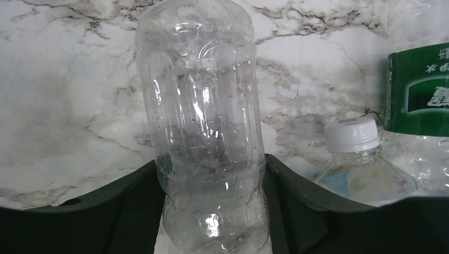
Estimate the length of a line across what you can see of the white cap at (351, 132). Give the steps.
Actual size ≈ 2.0 cm
Edge pixels: (349, 119), (354, 152)
Size in the image = sqrt((354 - 349)^2 + (152 - 119)^2) = 33 px
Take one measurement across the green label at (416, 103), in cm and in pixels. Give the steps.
Actual size ≈ 5.4 cm
Edge pixels: (416, 48), (416, 134)
Size in the image = 134 - 48 = 86 px
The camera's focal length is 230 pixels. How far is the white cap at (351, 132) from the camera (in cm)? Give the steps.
Depth = focal length * actual size / size in the image = 230 * 2.0 / 33 = 13.9 cm
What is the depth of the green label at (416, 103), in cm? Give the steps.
Depth = focal length * actual size / size in the image = 230 * 5.4 / 86 = 14.4 cm
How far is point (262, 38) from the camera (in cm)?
16.3
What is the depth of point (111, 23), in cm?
14.7
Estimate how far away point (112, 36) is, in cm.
14.8
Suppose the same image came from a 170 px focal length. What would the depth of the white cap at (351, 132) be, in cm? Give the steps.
Depth = focal length * actual size / size in the image = 170 * 2.0 / 33 = 10.3 cm
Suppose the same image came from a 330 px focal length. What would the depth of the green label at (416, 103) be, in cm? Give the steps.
Depth = focal length * actual size / size in the image = 330 * 5.4 / 86 = 20.7 cm
